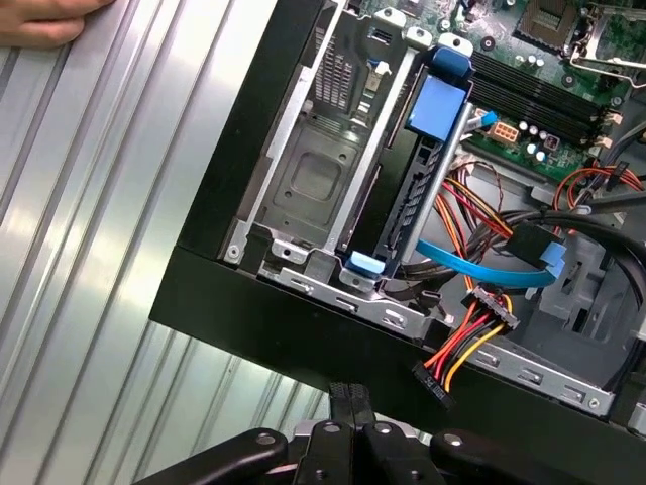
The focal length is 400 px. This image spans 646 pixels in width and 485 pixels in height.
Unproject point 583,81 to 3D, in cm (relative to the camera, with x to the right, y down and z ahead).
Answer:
(22.3, -14.2, 33.7)

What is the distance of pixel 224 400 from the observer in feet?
1.171

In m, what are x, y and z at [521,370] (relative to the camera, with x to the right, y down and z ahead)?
(0.093, 0.057, 0.186)

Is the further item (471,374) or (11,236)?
(11,236)

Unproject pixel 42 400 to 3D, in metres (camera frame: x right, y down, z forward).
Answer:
(-0.251, 0.137, 0.354)

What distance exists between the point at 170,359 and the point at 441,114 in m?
0.302

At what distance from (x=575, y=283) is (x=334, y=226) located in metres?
0.212

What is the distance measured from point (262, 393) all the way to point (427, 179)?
9.79 inches

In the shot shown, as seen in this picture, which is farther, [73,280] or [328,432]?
[73,280]

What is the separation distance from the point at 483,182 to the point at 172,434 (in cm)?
35.7

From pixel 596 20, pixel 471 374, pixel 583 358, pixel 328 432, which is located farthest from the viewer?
pixel 596 20

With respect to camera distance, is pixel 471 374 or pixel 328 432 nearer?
pixel 328 432

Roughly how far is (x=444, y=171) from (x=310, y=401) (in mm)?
245

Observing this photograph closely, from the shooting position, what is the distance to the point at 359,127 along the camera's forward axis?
0.346 meters

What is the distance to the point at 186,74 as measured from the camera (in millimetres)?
348

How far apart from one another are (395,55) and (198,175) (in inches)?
8.18

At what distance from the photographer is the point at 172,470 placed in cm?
9.1

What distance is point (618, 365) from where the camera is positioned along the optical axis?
0.777 ft

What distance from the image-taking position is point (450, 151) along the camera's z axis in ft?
0.672

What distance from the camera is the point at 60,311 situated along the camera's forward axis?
35.2 cm

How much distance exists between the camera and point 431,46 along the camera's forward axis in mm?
194

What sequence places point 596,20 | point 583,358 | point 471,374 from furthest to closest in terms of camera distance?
point 596,20, point 583,358, point 471,374

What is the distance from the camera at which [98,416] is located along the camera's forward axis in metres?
0.355
